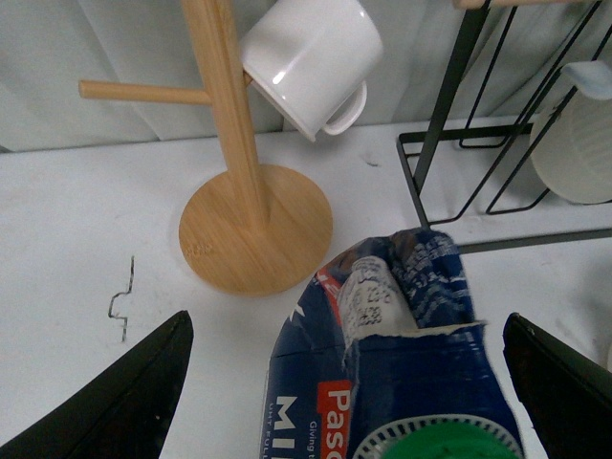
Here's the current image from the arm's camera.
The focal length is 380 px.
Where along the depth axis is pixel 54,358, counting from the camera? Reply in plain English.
Along the camera's viewing axis, pixel 54,358 is 10.7 in out.
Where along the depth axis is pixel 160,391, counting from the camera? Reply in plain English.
Along the camera's viewing axis, pixel 160,391 is 3.2 in out.
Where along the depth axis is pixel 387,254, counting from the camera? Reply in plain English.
Along the camera's viewing axis, pixel 387,254 is 3.4 in out.
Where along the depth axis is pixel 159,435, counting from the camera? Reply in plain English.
Along the camera's viewing axis, pixel 159,435 is 3.3 in out.
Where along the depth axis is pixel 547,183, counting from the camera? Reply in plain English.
Along the camera's viewing axis, pixel 547,183 is 10.4 in out.
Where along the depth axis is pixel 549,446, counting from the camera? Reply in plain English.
Along the camera's viewing axis, pixel 549,446 is 3.2 in out.
